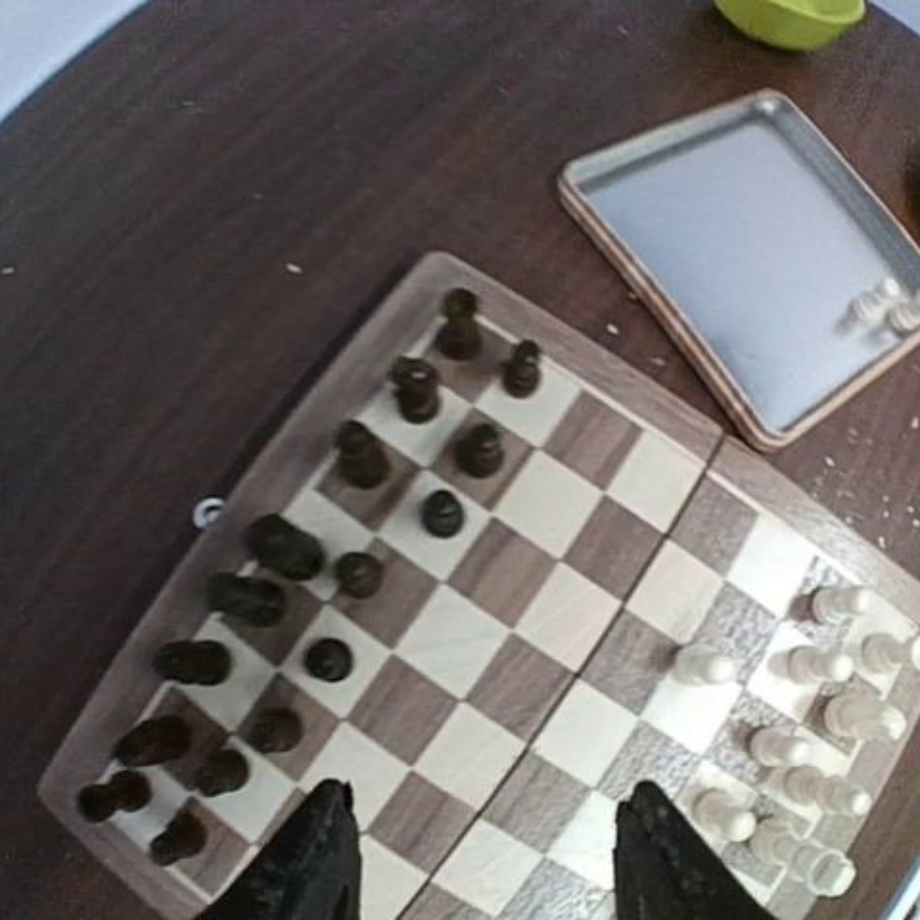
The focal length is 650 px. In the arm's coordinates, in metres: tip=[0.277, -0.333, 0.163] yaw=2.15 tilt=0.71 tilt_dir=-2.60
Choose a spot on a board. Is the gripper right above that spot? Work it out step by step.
Board: at (508, 698)
Going straight down, the gripper lands at: (476, 733)
Error right in the picture ≈ 0.012 m
Error up in the picture ≈ 0.013 m
Picture right, in the arm's axes = (cos(yaw), sin(yaw)) = (cos(2.15), sin(2.15)) = (-0.547, 0.837)
Picture up, in the arm's axes = (-sin(yaw), cos(yaw)) = (-0.837, -0.547)
Move = error right · picture right + error up · picture up = 0.012 · (-0.547, 0.837) + 0.013 · (-0.837, -0.547) = (-0.017, 0.003) m
Goal = tip + move = (0.277, -0.333) + (-0.017, 0.003) = (0.260, -0.330) m
Length of the move = √((-0.017)² + 0.003²) = 0.017 m
Lined up (within 0.02 m)? 0.017 < 0.02, so yes
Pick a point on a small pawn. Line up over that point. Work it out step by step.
Small pawn: at (700, 666)
Going straight down, the gripper lands at: (476, 733)
Error right in the picture ≈ 0.080 m
Error up in the picture ≈ 0.022 m
Picture right, in the arm's axes = (cos(yaw), sin(yaw)) = (cos(2.15), sin(2.15)) = (-0.547, 0.837)
Picture up, in the arm's axes = (-sin(yaw), cos(yaw)) = (-0.837, -0.547)
Move = error right · picture right + error up · picture up = 0.080 · (-0.547, 0.837) + 0.022 · (-0.837, -0.547) = (-0.062, 0.055) m
Goal = tip + move = (0.277, -0.333) + (-0.062, 0.055) = (0.215, -0.278) m
Length of the move = √((-0.062)² + 0.055²) = 0.083 m
Lined up before moving (within 0.02 m)? 0.083 ≥ 0.02, so no
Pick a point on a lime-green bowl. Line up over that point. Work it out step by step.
Lime-green bowl: at (790, 23)
Going straight down, the gripper lands at: (476, 733)
Error right in the picture ≈ 0.194 m
Error up in the picture ≈ 0.387 m
Picture right, in the arm's axes = (cos(yaw), sin(yaw)) = (cos(2.15), sin(2.15)) = (-0.547, 0.837)
Picture up, in the arm's axes = (-sin(yaw), cos(yaw)) = (-0.837, -0.547)
Move = error right · picture right + error up · picture up = 0.194 · (-0.547, 0.837) + 0.387 · (-0.837, -0.547) = (-0.430, -0.049) m
Goal = tip + move = (0.277, -0.333) + (-0.430, -0.049) = (-0.153, -0.382) m
Length of the move = √((-0.430)² + (-0.049)²) = 0.433 m
Lined up before moving (within 0.02 m)? 0.433 ≥ 0.02, so no
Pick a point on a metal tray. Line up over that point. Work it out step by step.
Metal tray: at (729, 211)
Going straight down, the gripper lands at: (476, 733)
Error right in the picture ≈ 0.132 m
Error up in the picture ≈ 0.246 m
Picture right, in the arm's axes = (cos(yaw), sin(yaw)) = (cos(2.15), sin(2.15)) = (-0.547, 0.837)
Picture up, in the arm's axes = (-sin(yaw), cos(yaw)) = (-0.837, -0.547)
Move = error right · picture right + error up · picture up = 0.132 · (-0.547, 0.837) + 0.246 · (-0.837, -0.547) = (-0.278, -0.024) m
Goal = tip + move = (0.277, -0.333) + (-0.278, -0.024) = (-0.001, -0.357) m
Length of the move = √((-0.278)² + (-0.024)²) = 0.279 m
Lined up before moving (within 0.02 m)? 0.279 ≥ 0.02, so no
